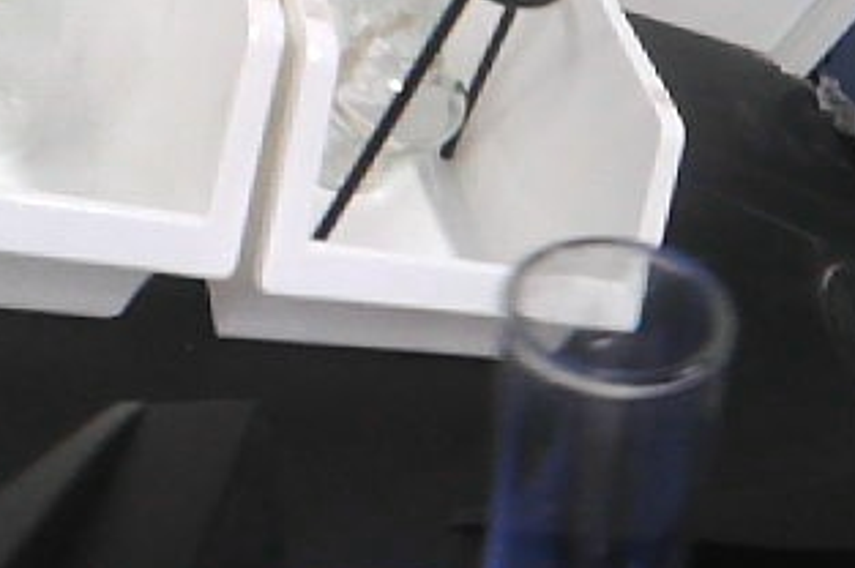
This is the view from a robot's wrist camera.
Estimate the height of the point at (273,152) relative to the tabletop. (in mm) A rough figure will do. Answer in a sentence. Its height is 82 mm.
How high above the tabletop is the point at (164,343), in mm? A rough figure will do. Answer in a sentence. Its height is 0 mm.
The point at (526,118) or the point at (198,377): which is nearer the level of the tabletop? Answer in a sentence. The point at (198,377) is lower.
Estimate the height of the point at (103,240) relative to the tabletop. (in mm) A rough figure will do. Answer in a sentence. Its height is 59 mm.
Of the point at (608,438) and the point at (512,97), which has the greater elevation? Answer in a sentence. It's the point at (608,438).
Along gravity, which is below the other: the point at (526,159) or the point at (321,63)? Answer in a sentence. The point at (526,159) is lower.
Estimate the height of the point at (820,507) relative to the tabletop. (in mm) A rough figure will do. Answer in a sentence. Its height is 224 mm.
